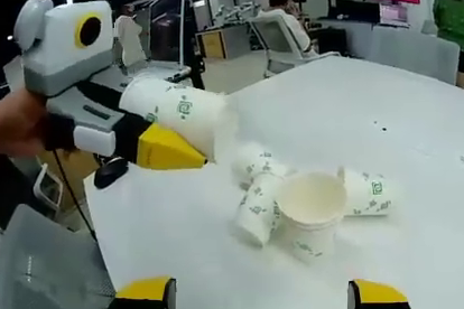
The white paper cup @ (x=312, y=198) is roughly 6 centimeters across.
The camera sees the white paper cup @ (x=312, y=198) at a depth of 25 centimeters.
